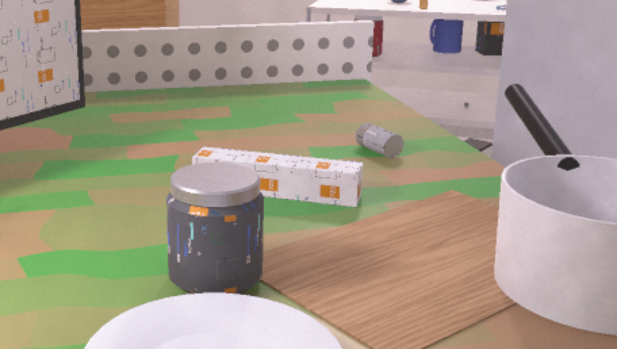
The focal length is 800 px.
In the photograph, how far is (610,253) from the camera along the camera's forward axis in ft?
2.15

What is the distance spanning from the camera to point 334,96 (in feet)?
4.52

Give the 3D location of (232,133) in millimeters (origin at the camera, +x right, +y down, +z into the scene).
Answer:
(-111, -60, 1162)

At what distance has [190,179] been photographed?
692 millimetres

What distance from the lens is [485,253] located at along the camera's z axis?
2.664 ft

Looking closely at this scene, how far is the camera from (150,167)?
1014mm

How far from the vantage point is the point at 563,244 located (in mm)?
671

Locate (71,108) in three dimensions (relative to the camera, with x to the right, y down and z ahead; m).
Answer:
(-0.285, -0.078, 0.939)

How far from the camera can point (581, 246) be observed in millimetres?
664

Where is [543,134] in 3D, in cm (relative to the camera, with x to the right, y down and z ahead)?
(23.6, -4.1, 84.6)

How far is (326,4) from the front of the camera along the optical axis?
218.0 centimetres

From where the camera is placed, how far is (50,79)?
902mm
